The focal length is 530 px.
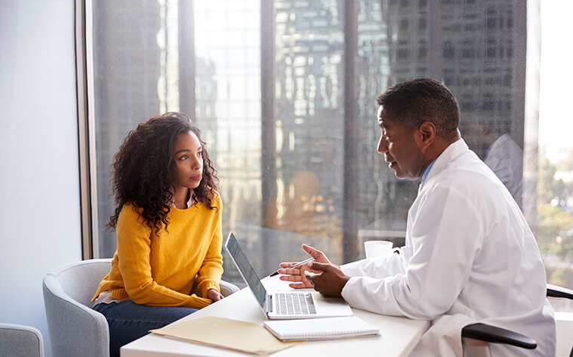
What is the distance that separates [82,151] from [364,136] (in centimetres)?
170

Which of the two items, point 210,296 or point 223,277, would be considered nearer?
point 210,296

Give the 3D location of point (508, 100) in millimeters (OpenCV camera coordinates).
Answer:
(1112, -390, 2652)

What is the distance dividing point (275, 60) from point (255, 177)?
0.68m

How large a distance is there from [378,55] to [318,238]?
1.05 m

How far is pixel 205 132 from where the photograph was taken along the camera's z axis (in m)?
3.17

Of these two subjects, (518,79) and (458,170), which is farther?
(518,79)

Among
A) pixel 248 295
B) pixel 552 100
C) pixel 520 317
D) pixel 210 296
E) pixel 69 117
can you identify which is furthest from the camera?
pixel 69 117

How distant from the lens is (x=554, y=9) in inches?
102

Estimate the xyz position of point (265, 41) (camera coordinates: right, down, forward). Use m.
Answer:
(-0.12, -0.78, 3.03)

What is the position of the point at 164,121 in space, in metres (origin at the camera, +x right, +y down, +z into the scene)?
(-0.52, -0.24, 2.25)

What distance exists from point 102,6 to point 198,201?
1677mm

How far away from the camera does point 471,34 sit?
270 cm

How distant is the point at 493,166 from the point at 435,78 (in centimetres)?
54

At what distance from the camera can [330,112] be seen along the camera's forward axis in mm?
2926

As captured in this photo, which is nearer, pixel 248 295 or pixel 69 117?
pixel 248 295

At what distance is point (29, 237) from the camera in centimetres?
280

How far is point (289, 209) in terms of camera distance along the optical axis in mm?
3035

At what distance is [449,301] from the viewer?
4.74ft

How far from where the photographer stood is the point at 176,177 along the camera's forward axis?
2.22 m

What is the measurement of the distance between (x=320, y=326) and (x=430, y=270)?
0.34 m

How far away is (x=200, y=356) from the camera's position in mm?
1204

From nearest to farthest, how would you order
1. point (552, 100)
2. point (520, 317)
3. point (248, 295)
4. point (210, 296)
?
point (520, 317)
point (248, 295)
point (210, 296)
point (552, 100)
